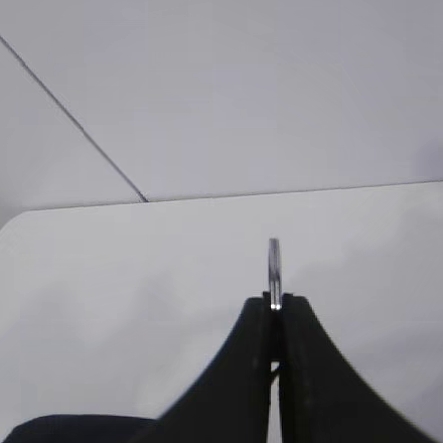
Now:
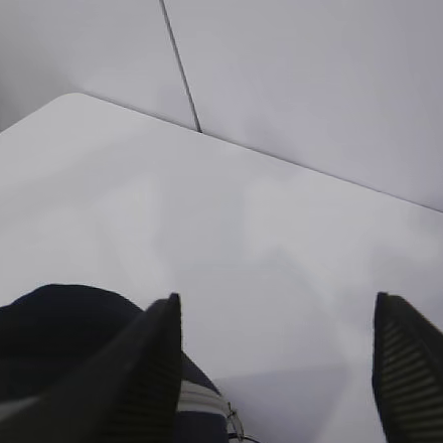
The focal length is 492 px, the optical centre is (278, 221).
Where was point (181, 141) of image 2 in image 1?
[131, 219]
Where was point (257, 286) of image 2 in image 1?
hidden
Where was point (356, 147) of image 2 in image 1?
[292, 156]
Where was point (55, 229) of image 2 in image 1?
[36, 356]
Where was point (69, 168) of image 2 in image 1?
[34, 290]
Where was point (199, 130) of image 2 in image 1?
[144, 200]
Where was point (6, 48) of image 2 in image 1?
out of view
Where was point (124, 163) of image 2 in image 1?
[84, 263]
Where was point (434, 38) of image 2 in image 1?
[308, 22]
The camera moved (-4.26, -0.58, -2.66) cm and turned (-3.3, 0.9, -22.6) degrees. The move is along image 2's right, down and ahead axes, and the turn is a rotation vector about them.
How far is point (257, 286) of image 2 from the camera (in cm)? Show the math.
Match in image 1: hidden, so can't triangulate
Depth by eye ~ 43.9 cm
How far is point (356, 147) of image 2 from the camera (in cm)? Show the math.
Match in image 1: (292, 156)
Lens distortion: small
With the camera's turn undone = (292, 156) rotated by (3.3, -0.9, 22.6) degrees = (314, 137)
Disparity in x = 314 - 356 = -42 px
Pixels from centre = 314 - 278 = 36 px
Depth = (focal length * move right - pixels from centre * move ahead) / disparity = (492 * (-4.26) - 36 * (-2.66)) / (-42) = (-2095.92 - (-95.76)) / (-42) = -2000.16 / (-42) = 47.6 cm
